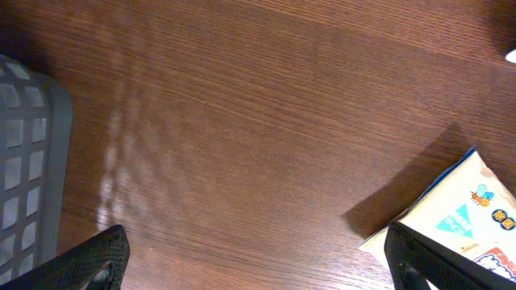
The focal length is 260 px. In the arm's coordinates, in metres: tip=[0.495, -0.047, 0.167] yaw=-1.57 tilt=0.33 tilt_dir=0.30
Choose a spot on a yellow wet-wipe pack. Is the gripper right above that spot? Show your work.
Yellow wet-wipe pack: pixel (461, 213)
Spot straight below the gripper: (274, 154)
Error right in the image ≈ 0.171 m
Error up in the image ≈ -0.046 m
Image right, in the arm's axes = (cos(yaw), sin(yaw)) = (cos(-1.57), sin(-1.57)) = (0.001, -1.000)
Image up, in the arm's axes = (-sin(yaw), cos(yaw)) = (1.000, 0.001)
Move = error right × image right + error up × image up = 0.171 × (0.001, -1.000) + (-0.046) × (1.000, 0.001) = (-0.046, -0.171) m
Target = tip + move = (0.495, -0.047) + (-0.046, -0.171) = (0.449, -0.218) m
Distance to move = √((-0.046)² + (-0.171)²) = 0.177 m
Lined up (within 0.02 m)? 0.177 ≥ 0.02, so no
